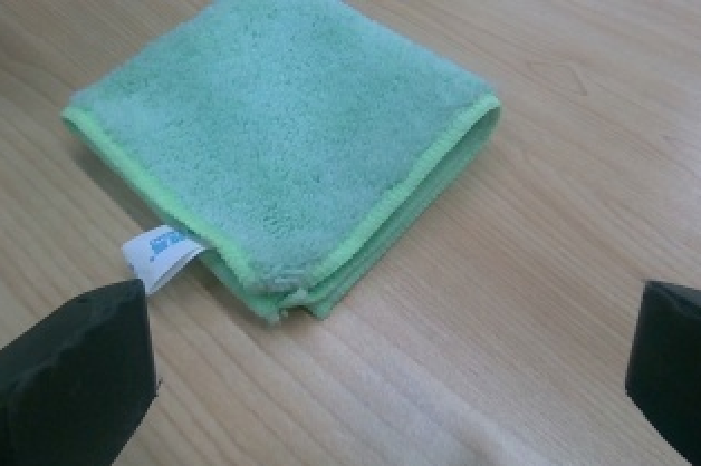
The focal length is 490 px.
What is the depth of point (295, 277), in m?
0.154
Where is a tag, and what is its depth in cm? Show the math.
Pixel: (157, 255)
Edge pixels: (135, 272), (181, 234)
Span in the image = √((181 − 135)² + (272 − 234)²) = 60 px
True span ≈ 2.0 cm
Depth = focal length × true span ÷ span in the image = 490 × 2.0 ÷ 60 = 16.3 cm
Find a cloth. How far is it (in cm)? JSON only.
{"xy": [280, 134], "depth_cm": 18.3}
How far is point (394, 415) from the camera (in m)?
0.150
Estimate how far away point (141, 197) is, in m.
0.176
